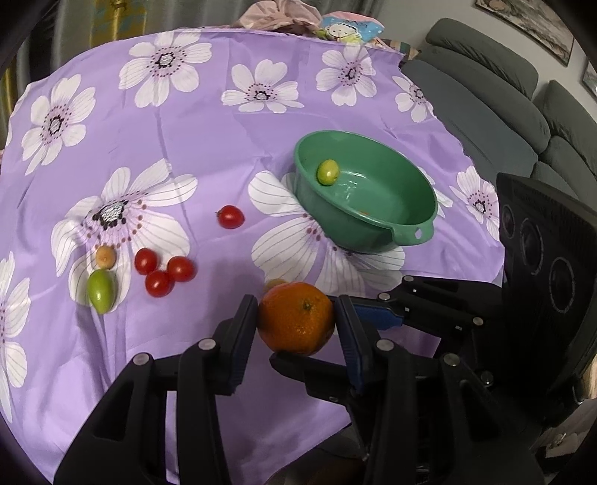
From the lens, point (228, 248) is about 25.2 centimetres away.
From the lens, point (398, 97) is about 63.9 centimetres away.
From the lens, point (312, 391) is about 8.8 centimetres away.
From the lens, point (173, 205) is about 24.9 centimetres away.
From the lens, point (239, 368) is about 7.5 centimetres away.
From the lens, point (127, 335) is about 16.2 centimetres away.
